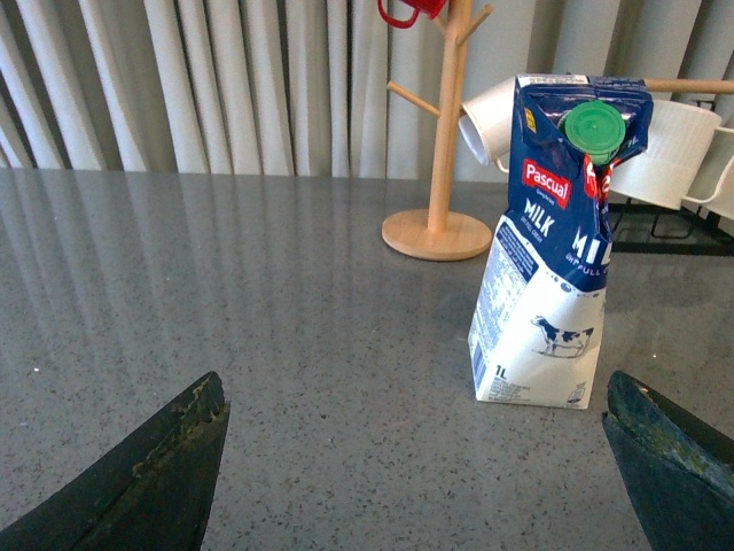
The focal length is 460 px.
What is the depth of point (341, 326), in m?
0.381
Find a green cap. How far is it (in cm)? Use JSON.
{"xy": [594, 129], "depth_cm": 23.2}
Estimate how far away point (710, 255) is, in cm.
53.2
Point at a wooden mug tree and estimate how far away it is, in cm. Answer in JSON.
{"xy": [434, 232], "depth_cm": 52.6}
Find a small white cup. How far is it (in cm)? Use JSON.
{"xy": [485, 123], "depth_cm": 44.8}
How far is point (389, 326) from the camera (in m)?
0.384
